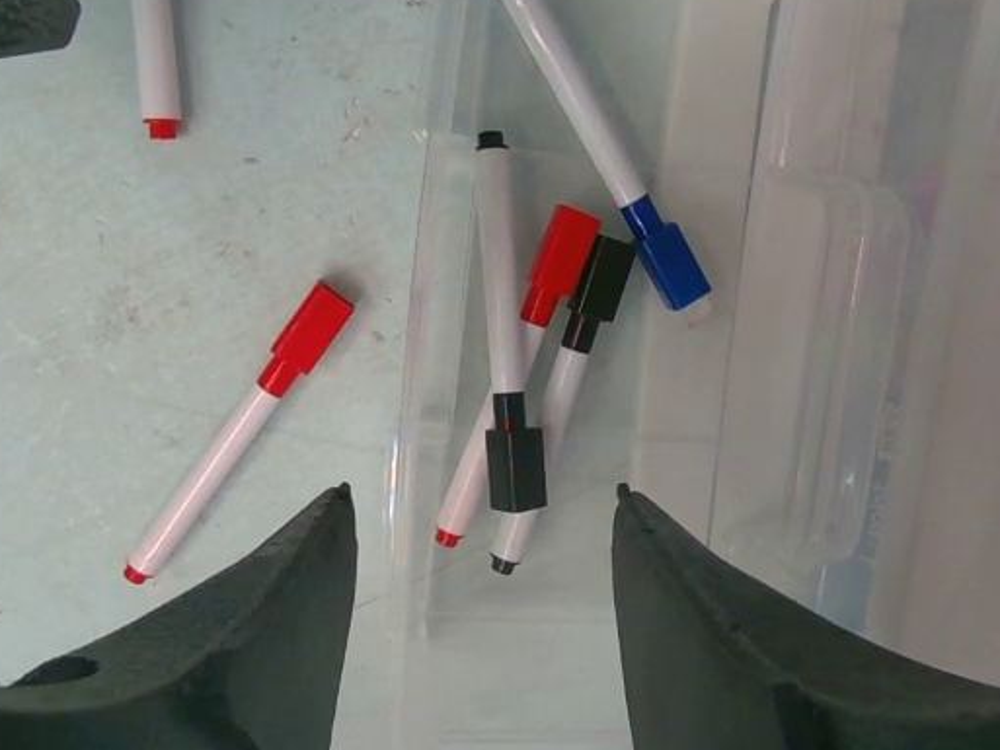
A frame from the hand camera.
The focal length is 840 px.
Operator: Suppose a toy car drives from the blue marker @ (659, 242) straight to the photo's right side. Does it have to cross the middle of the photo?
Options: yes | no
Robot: no
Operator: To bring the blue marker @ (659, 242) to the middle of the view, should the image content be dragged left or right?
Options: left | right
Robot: left
